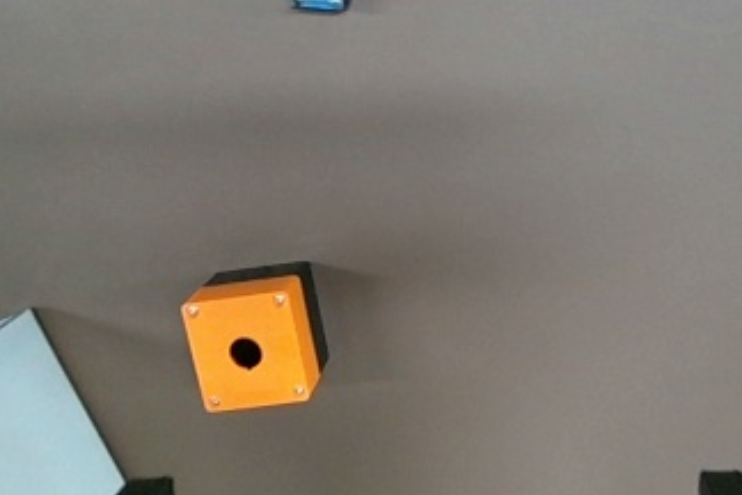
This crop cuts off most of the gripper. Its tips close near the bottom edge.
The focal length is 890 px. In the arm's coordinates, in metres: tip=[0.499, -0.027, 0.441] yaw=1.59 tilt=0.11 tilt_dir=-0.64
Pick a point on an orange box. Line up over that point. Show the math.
Orange box: pixel (255, 328)
Spot straight below the gripper: (519, 121)
Offset right in the picture ≈ -0.170 m
Offset up in the picture ≈ -0.128 m
Picture right, in the arm's axes = (cos(yaw), sin(yaw)) = (cos(1.59), sin(1.59)) = (-0.019, 1.000)
Picture up, in the arm's axes = (-sin(yaw), cos(yaw)) = (-1.000, -0.019)
Move = offset right × picture right + offset up × picture up = -0.170 × (-0.019, 1.000) + (-0.128) × (-1.000, -0.019) = (0.131, -0.168) m
Target = tip + move = (0.499, -0.027) + (0.131, -0.168) = (0.630, -0.195) m
Length of the move = √(0.131² + (-0.168)²) = 0.213 m
Already lined up (within 0.02 m)? 0.213 ≥ 0.02, so no
